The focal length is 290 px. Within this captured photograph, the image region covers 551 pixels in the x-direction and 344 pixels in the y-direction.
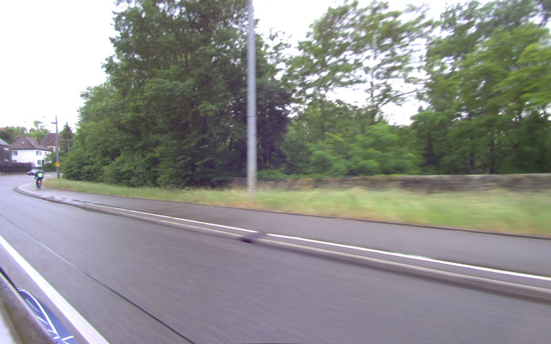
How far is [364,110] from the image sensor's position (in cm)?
1691

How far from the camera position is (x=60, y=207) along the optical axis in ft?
48.6

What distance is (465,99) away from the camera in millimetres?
20134

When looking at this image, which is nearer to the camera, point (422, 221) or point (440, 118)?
point (422, 221)

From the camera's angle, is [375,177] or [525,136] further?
[525,136]

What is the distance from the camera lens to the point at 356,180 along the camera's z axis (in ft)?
43.3

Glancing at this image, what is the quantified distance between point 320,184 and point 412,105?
11.5 metres

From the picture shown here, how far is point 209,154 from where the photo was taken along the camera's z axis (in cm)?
1873

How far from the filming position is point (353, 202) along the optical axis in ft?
28.5

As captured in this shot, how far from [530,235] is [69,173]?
47.2m

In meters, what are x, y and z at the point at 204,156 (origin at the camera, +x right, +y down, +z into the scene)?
(-4.26, -0.89, 18.20)

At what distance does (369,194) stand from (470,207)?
9.97 ft

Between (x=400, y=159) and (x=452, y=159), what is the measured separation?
10.3 metres

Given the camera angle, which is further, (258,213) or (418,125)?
(418,125)

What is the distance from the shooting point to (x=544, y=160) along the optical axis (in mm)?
17924

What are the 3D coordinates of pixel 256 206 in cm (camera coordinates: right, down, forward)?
(-53, 128, 1064)

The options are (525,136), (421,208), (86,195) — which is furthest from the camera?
(86,195)

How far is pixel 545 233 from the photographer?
5.53 m

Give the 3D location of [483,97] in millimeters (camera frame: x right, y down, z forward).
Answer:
(13711, -4656, 18527)

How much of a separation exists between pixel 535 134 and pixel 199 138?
1902 centimetres

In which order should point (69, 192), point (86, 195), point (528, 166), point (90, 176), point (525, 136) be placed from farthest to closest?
point (90, 176), point (69, 192), point (86, 195), point (528, 166), point (525, 136)

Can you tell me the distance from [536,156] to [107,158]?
41.3m

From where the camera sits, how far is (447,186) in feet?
35.6
